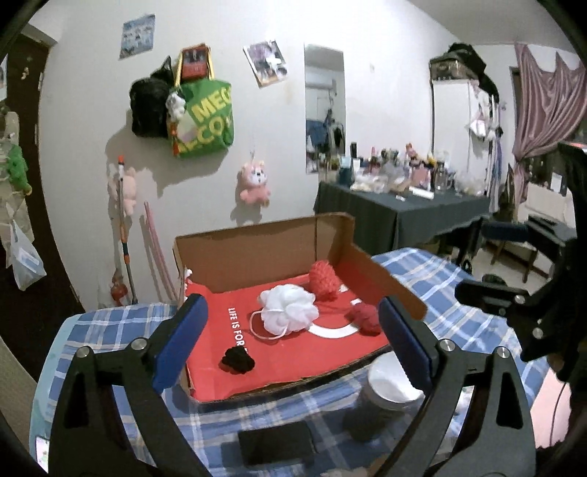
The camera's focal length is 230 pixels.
Prompt: Checking: how far is the spot at 380,402 from my camera right now? Give it in millimeters. Answer in a sentence.
Response: The spot at 380,402 has a depth from the camera of 134 mm.

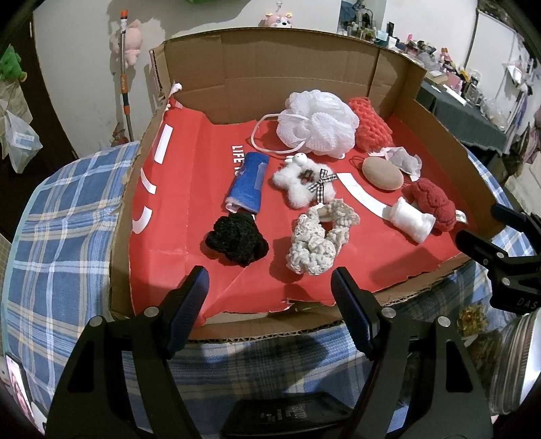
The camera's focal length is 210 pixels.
Prompt: Checking: how far is the spot at 355,366 from my camera right now? Give it in millimeters. Answer in a sentence.
Response: The spot at 355,366 has a depth from the camera of 117 mm.

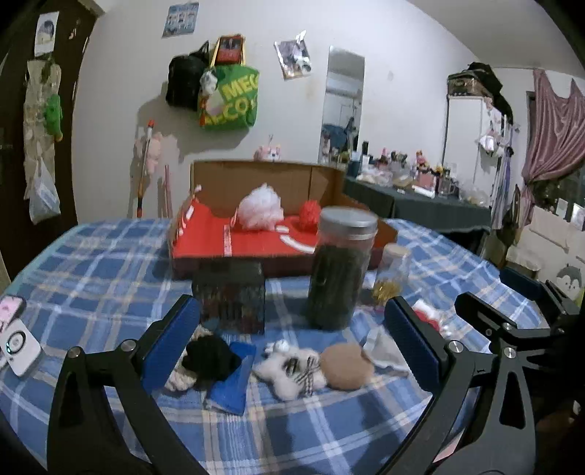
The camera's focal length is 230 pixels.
Prompt: Checking: how far is the spot at 364,391 from my camera right now? Give it in millimeters. Answer in a sentence.
Response: The spot at 364,391 has a depth from the camera of 158 mm.

